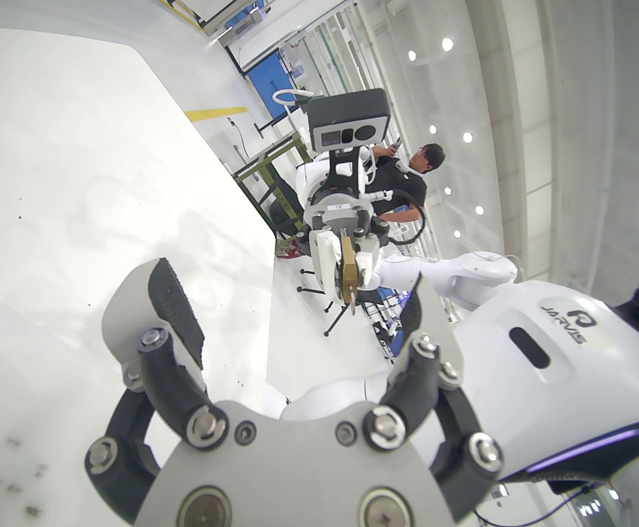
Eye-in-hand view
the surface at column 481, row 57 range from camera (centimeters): 314
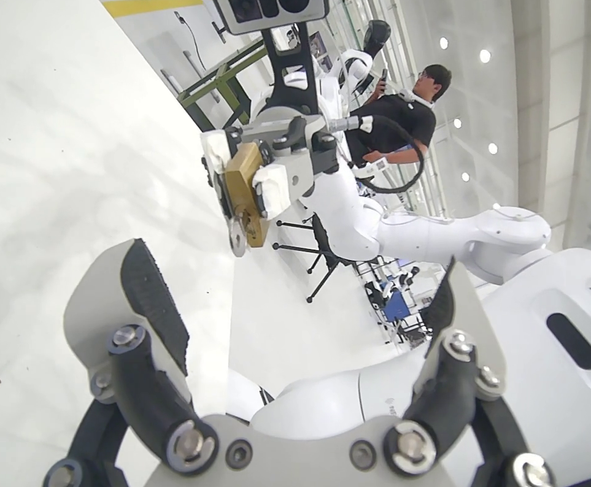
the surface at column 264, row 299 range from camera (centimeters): 205
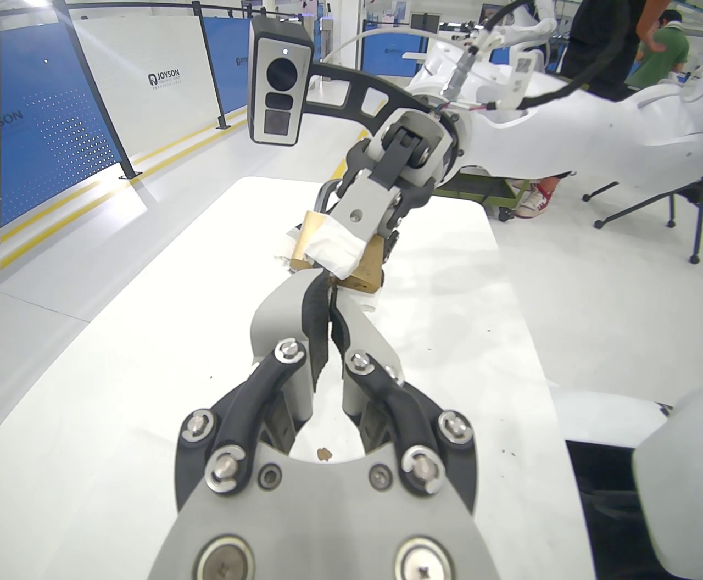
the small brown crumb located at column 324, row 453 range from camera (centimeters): 25
